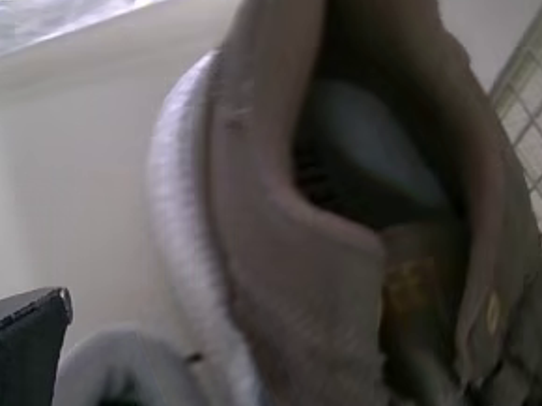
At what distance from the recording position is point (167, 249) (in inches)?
7.26

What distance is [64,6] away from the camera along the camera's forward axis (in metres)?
0.279

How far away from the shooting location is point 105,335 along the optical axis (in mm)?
168

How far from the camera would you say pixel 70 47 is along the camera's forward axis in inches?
10.67

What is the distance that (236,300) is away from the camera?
0.537 feet

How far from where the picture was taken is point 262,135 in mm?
151

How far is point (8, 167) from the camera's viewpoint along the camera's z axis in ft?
0.819

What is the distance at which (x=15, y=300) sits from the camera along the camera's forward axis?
9.2 cm
